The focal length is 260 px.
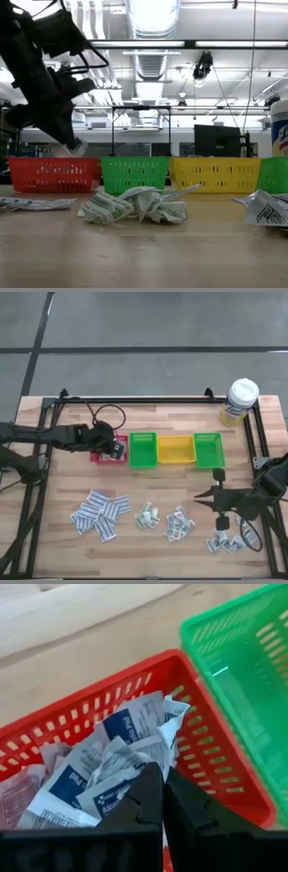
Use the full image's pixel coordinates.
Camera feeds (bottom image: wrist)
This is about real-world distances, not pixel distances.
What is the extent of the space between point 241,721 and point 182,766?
0.067 m

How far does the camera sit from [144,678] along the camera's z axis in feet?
0.501

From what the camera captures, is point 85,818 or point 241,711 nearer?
point 85,818

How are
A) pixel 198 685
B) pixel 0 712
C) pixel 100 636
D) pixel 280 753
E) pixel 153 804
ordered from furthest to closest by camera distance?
pixel 280 753
pixel 100 636
pixel 0 712
pixel 198 685
pixel 153 804

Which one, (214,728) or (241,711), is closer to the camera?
(214,728)

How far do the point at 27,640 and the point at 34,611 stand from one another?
2.4cm

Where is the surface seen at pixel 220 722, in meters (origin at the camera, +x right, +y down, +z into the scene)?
(0.043, -0.003, 0.146)

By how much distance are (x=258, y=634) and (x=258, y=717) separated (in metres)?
0.071

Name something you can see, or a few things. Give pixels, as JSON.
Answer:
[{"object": "white-and-blue packet", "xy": [153, 724]}]

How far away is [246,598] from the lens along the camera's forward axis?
0.169 metres

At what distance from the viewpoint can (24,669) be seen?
0.179 meters

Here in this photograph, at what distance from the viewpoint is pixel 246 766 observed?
14.5 centimetres

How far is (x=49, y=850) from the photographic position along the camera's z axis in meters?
0.035

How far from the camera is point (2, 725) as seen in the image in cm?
16.9

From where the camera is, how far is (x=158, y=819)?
0.063 meters

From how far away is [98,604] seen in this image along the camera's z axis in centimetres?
20.3

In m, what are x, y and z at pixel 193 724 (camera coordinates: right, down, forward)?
(0.031, -0.002, 0.163)

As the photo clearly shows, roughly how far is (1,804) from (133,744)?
86 mm
